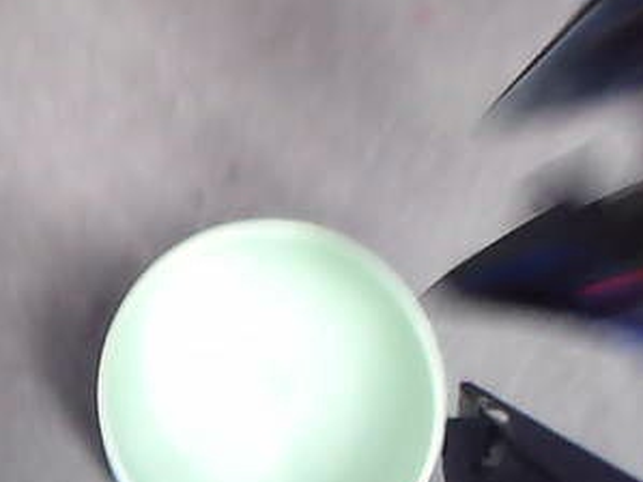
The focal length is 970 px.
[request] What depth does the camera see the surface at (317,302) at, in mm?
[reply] 461 mm
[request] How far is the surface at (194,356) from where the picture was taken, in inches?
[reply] 18.2 in
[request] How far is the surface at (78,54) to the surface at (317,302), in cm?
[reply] 19.8 cm
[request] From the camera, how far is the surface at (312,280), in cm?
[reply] 45.9 cm
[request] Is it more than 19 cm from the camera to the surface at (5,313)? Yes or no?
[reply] Yes
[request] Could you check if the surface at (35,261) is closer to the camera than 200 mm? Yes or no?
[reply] No
